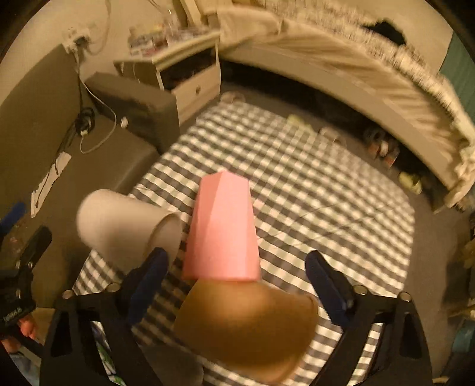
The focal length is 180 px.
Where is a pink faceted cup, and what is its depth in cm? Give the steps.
Location: (223, 229)
Edge pixels: (190, 226), (255, 226)
Span in the image = 255 - 190 = 65 px
True span ~ 5.4 cm
Distance = focal length * true span / span in the image = 180 * 5.4 / 65 = 15.0 cm
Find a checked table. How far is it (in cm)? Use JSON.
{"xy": [312, 184], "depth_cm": 21.5}
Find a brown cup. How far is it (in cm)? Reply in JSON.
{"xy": [249, 330], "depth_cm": 9.3}
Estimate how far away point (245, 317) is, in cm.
9.8
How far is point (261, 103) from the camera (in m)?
1.020
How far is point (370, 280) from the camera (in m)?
0.164
